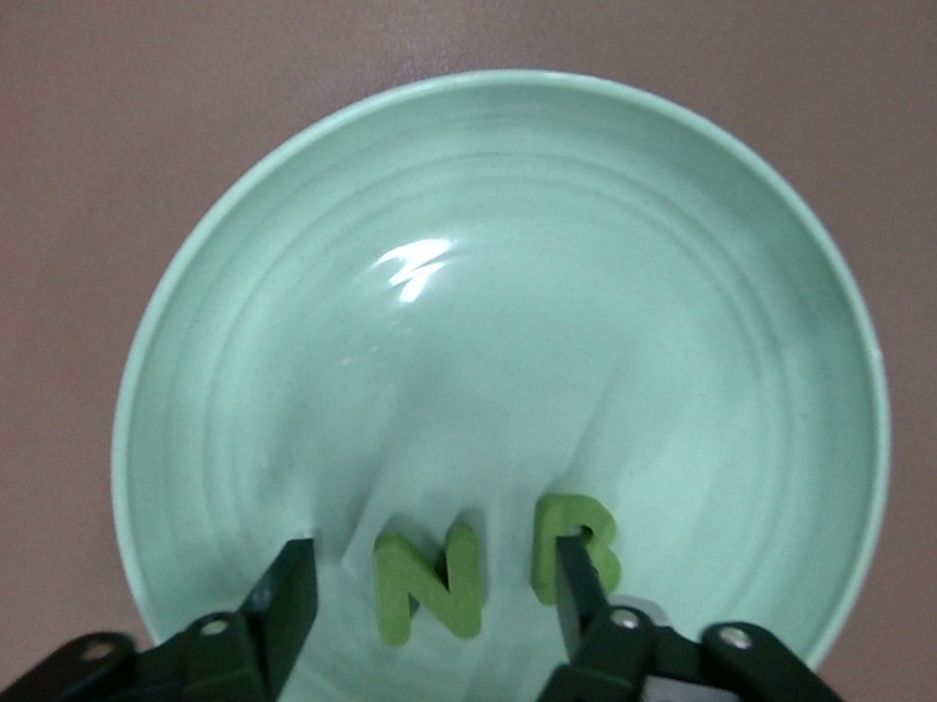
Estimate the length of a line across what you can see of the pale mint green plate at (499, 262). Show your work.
True size ~ 19.0 cm
Opposite edges: (122, 386), (885, 386)
Size in pixels = 885 - 122 = 763 px
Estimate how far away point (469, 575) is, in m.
0.163
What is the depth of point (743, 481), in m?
0.172
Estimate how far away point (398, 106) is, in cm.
13.0
